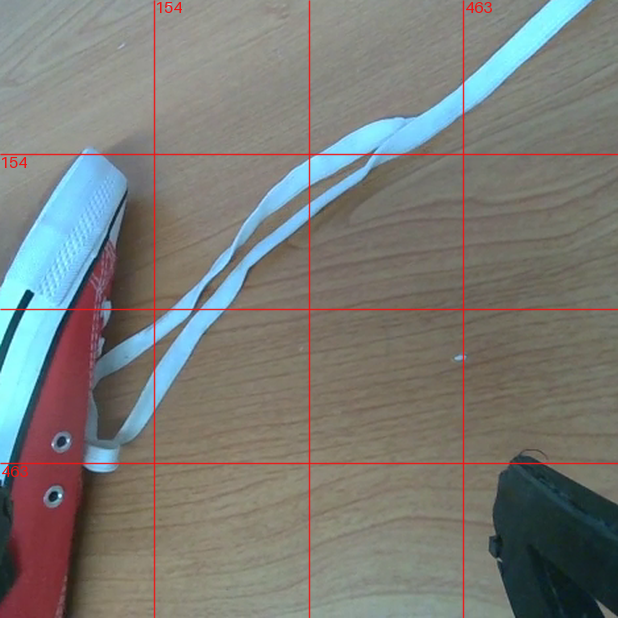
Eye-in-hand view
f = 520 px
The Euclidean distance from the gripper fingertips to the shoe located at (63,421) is 12.1 cm.
